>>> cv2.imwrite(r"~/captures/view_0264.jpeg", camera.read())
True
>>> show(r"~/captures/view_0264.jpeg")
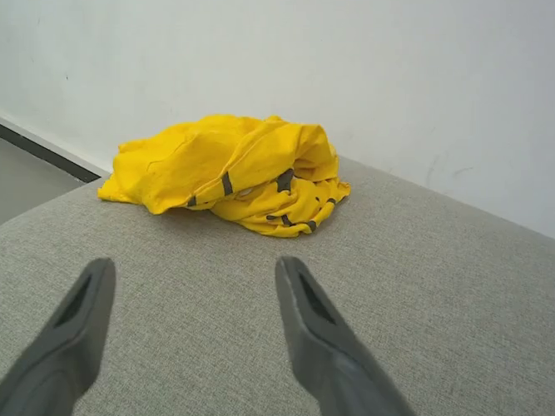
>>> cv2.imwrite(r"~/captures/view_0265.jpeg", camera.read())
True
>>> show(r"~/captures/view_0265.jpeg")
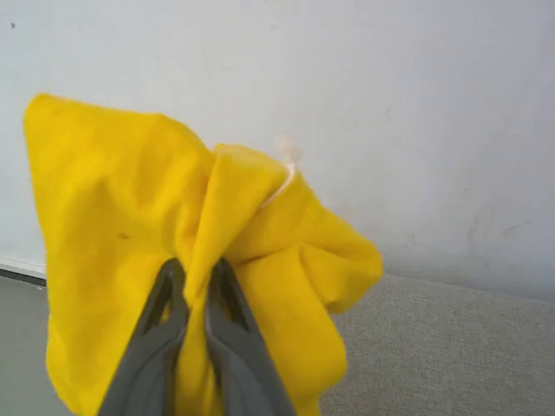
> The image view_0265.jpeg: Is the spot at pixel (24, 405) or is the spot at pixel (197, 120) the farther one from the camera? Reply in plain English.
Probably the spot at pixel (24, 405).
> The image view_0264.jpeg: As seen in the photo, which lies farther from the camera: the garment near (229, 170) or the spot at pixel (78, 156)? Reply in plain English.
It would be the spot at pixel (78, 156).
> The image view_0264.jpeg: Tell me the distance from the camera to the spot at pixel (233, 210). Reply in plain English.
34.0 cm.
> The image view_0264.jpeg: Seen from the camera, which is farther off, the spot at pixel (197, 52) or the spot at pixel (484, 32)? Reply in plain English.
It would be the spot at pixel (197, 52).
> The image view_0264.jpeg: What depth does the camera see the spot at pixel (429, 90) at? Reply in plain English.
It's roughly 65.2 cm from the lens.
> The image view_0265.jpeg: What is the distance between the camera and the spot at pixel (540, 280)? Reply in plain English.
Estimated at 50.3 cm.
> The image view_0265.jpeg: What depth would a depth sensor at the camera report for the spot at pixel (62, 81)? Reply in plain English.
Estimated at 50.3 cm.
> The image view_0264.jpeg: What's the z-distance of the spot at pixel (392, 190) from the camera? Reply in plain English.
It's about 48.7 cm away.
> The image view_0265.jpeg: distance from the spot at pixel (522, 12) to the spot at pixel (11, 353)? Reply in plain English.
Just about 96.8 cm.
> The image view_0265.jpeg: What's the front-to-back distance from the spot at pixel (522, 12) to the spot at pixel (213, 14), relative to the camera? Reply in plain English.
Close to 5.8 cm.
